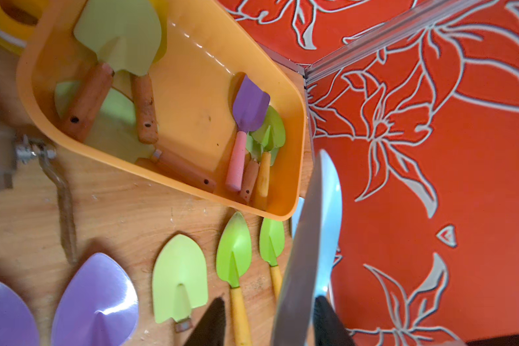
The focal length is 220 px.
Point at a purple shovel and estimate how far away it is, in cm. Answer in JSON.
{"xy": [96, 319], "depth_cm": 22.8}
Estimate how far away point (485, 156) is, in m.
0.43
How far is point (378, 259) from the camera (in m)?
0.57
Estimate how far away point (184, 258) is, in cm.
30.3
